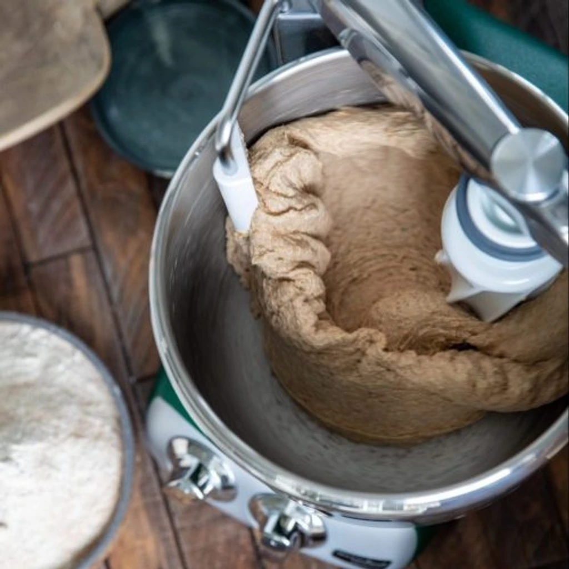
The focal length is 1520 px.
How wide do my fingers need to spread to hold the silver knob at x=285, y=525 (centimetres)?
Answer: 6.4
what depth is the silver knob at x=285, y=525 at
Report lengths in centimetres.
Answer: 119.3
